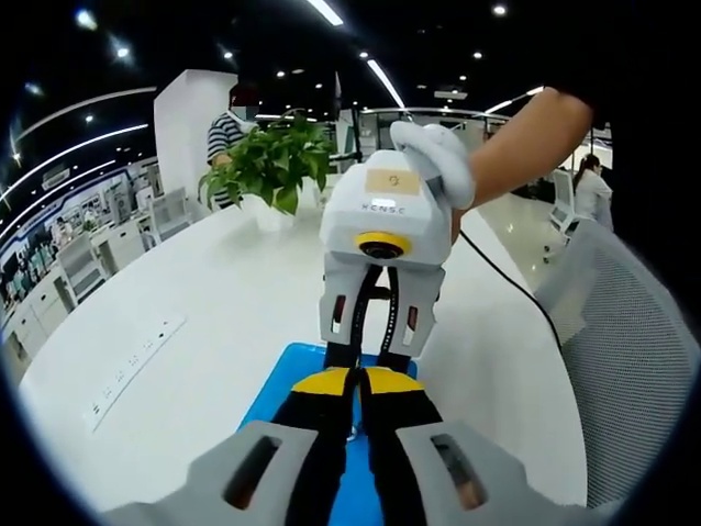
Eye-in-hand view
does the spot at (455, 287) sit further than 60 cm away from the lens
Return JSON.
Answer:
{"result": false}
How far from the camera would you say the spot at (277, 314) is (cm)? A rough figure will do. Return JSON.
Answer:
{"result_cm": 33}
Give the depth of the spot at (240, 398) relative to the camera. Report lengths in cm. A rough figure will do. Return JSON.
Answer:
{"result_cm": 20}
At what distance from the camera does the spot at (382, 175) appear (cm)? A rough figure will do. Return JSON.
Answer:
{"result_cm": 10}
